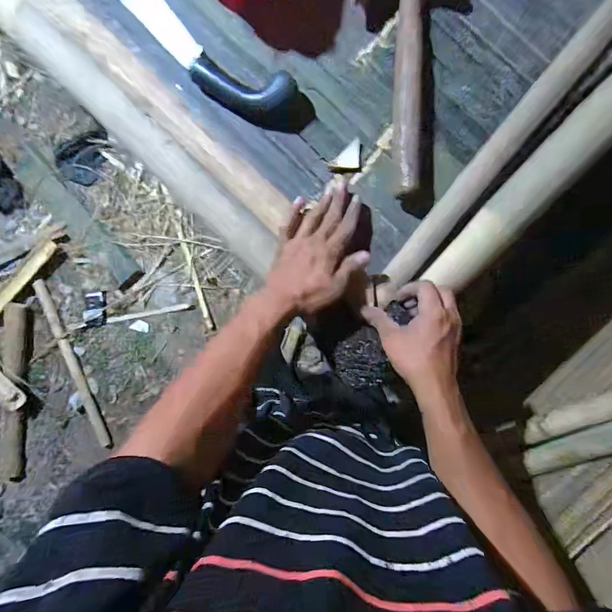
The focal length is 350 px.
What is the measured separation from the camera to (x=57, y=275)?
1.32m

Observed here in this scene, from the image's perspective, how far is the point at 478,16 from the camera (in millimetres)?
443

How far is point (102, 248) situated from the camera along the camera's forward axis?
1.31 metres

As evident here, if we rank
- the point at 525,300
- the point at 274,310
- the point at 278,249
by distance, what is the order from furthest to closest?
1. the point at 525,300
2. the point at 278,249
3. the point at 274,310

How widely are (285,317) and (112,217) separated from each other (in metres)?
1.22

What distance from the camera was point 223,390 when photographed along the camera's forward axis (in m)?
0.32

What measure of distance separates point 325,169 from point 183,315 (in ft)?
3.31

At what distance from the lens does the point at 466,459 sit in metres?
0.34

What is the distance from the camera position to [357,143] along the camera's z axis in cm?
44.4

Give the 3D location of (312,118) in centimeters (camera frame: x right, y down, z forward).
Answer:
(0.9, -24.7, 45.9)

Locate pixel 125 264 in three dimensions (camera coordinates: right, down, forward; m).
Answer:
(-0.687, -0.158, 1.325)

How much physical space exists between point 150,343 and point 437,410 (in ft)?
4.02

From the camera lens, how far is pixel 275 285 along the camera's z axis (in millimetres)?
406

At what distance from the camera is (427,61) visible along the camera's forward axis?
44.2 cm

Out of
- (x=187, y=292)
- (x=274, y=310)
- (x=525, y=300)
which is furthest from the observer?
(x=187, y=292)

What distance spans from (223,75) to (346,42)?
0.16 meters

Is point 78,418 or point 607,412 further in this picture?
point 78,418

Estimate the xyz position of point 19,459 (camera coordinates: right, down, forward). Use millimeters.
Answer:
(-1104, 589, 1340)

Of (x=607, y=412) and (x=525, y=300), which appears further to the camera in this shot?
(x=525, y=300)

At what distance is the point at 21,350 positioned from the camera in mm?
1311

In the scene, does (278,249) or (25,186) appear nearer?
(278,249)

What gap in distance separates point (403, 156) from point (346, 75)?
0.432 ft

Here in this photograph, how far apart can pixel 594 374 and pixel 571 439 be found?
110 millimetres
